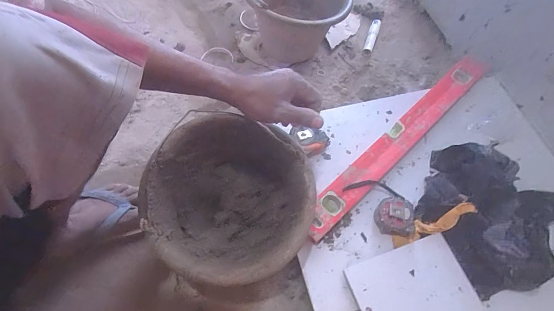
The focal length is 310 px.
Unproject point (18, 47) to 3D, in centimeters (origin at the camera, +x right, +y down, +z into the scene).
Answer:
(-17.5, -7.4, 20.5)

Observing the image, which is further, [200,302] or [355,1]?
[355,1]

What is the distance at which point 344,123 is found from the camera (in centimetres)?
68.7

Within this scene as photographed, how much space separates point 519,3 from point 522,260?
54.8cm

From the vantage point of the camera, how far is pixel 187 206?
519 mm

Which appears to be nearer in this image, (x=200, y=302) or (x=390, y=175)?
(x=200, y=302)

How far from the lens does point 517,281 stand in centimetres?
53.7

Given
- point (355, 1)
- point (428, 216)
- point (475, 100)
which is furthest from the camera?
point (355, 1)

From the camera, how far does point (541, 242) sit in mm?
573

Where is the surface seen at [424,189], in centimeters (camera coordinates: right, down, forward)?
(28.7, 6.7, 61.7)

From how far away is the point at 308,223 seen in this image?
44.6cm

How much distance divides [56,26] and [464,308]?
658mm

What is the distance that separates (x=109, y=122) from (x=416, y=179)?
568mm

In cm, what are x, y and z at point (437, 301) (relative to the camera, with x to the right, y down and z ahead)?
(26.3, 24.1, 51.8)

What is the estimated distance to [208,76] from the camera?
38.1 centimetres

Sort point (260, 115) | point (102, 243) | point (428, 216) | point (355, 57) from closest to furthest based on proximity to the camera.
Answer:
point (260, 115) < point (102, 243) < point (428, 216) < point (355, 57)

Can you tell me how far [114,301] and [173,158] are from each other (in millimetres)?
267

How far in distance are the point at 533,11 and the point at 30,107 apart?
89.9 cm

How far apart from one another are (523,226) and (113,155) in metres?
0.817

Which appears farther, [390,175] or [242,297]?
[390,175]

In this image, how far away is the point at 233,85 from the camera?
0.381 metres

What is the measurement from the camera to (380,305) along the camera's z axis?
0.512m

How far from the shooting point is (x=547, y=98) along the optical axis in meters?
0.686
